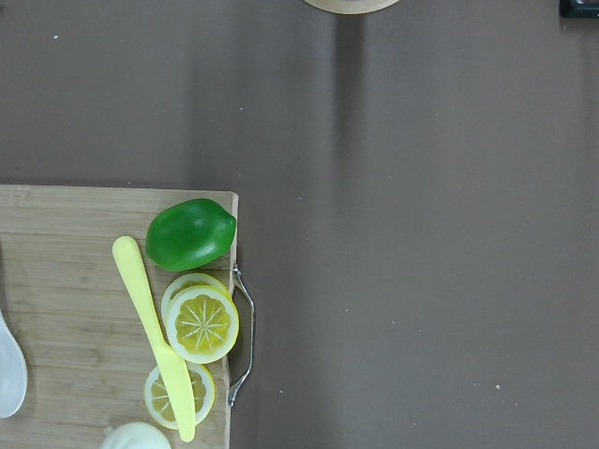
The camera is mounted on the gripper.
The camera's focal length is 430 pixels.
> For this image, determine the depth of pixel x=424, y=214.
35.6 cm
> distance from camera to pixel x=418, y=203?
35.7 cm
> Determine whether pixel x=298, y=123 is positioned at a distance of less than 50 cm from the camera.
yep
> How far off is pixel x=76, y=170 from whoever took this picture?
38.1 cm
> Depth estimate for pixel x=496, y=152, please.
35.3 cm
